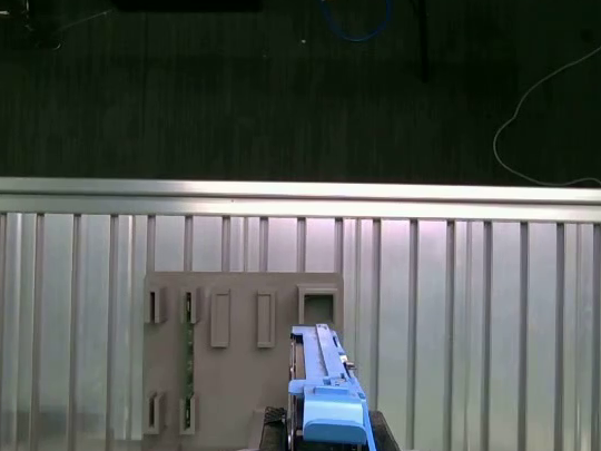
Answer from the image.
[request] Say which is more distant from the camera: pixel (412, 197) or pixel (66, 108).
[reply] Pixel (66, 108).
[request] How far does the camera sit from pixel (368, 92)? [metres]
[reply] Roughly 1.32 metres.
[request] Estimate how far from the lens pixel (102, 194) is. [metres]
[reply] Roughly 0.46 metres.
[request] Estimate how far from the lens pixel (67, 32) is. [metres]
[reply] Roughly 1.31 metres.
[request] Depth estimate for pixel (552, 309), please. [metres]
[reply] Roughly 0.47 metres.
[request] Report the depth value at pixel (219, 128). [metres]
[reply] Roughly 1.30 metres.
